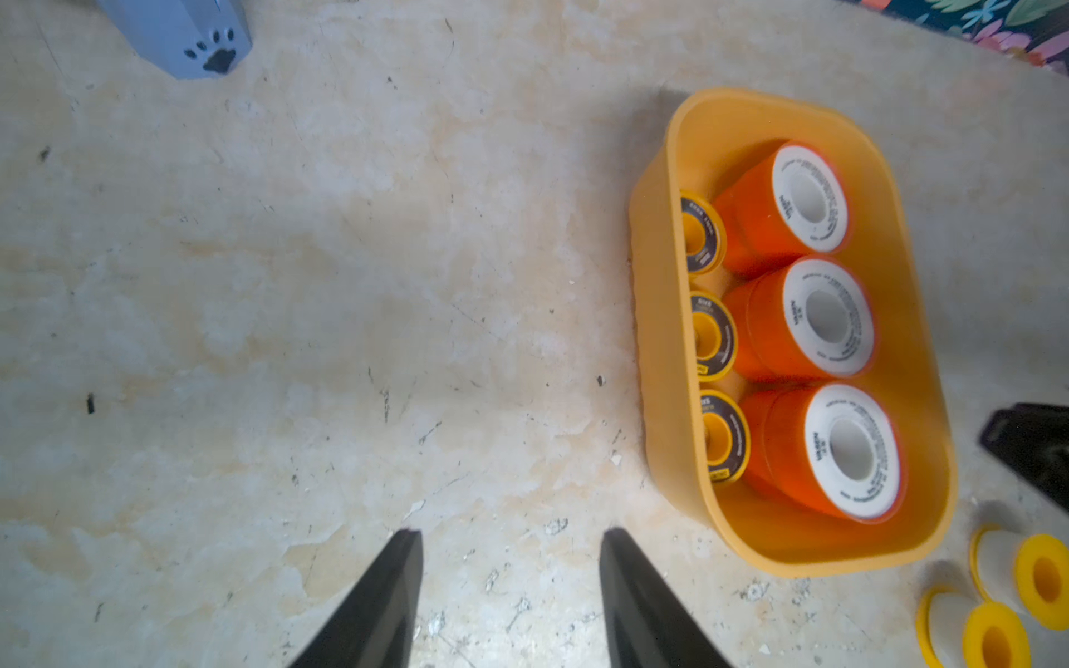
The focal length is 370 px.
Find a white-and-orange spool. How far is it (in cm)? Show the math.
Pixel: (781, 210)
Opposite edges: (763, 160), (793, 259)
Apparent size = sqrt((793 - 763)^2 + (259 - 160)^2) = 103 px
Physical size ≈ 6.1 cm
Distance = focal length * physical size / apparent size = 370 * 6.1 / 103 = 21.9 cm
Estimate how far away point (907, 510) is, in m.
0.202
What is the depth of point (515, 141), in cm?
25.8
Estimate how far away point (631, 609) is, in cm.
7.4
